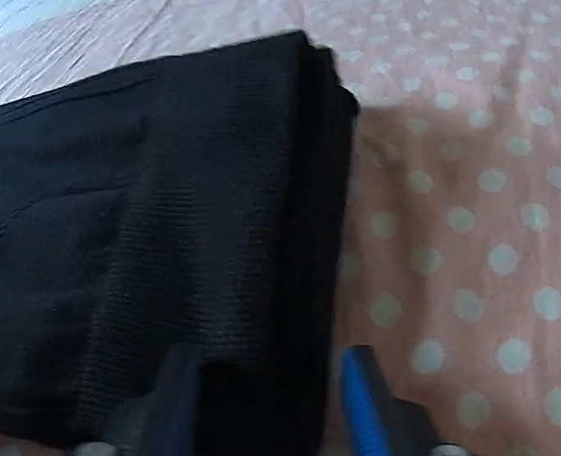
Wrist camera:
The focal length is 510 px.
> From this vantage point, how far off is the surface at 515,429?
about 0.114 metres
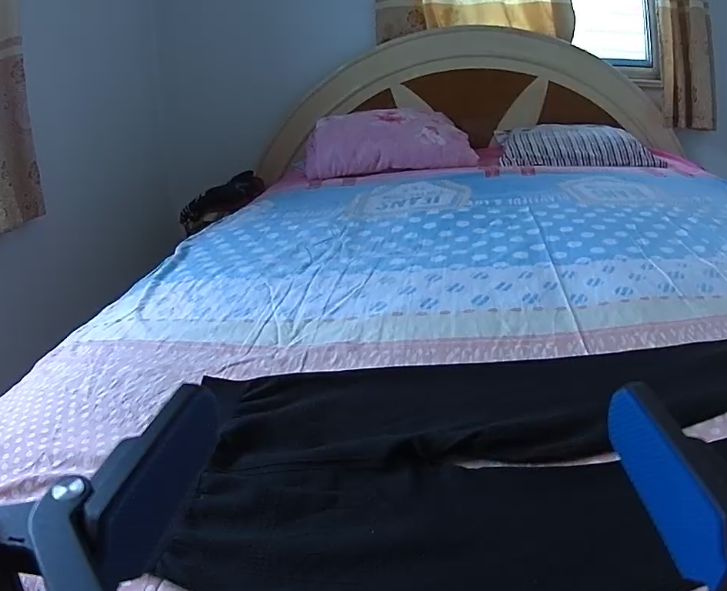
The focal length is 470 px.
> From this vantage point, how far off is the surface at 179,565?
about 0.299 metres
